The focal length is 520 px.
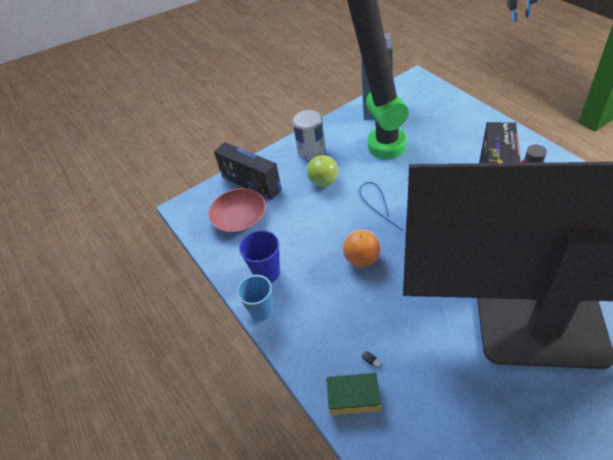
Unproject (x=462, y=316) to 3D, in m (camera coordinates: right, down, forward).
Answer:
(0.299, 0.165, 1.000)

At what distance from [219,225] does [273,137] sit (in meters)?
1.450

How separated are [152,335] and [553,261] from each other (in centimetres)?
150.3

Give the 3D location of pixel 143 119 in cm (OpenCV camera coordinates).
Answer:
(-87.4, -59.0, 280.0)

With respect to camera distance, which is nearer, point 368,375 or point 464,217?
point 464,217

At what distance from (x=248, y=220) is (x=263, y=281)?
237 millimetres

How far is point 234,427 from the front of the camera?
167.0 cm

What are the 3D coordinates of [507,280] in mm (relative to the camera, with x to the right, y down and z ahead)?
(335, 84, 868)

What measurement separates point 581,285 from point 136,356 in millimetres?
1534

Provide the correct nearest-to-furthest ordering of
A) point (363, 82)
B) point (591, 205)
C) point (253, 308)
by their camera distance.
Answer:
point (591, 205), point (253, 308), point (363, 82)

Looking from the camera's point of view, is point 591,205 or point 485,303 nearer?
point 591,205

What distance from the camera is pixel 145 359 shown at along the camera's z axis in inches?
73.43

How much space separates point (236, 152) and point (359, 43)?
38.2 cm

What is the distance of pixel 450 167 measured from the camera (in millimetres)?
691

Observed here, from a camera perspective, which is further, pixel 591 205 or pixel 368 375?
pixel 368 375

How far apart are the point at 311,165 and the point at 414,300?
1.322ft

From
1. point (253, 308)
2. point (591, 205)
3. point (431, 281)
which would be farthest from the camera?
point (253, 308)

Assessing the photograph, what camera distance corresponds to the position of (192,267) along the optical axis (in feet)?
6.918

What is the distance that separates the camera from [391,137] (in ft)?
4.171

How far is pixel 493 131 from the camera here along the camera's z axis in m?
1.032

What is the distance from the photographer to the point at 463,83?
8.808 feet

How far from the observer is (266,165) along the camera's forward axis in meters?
1.208

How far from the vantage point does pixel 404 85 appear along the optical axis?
1.492 meters
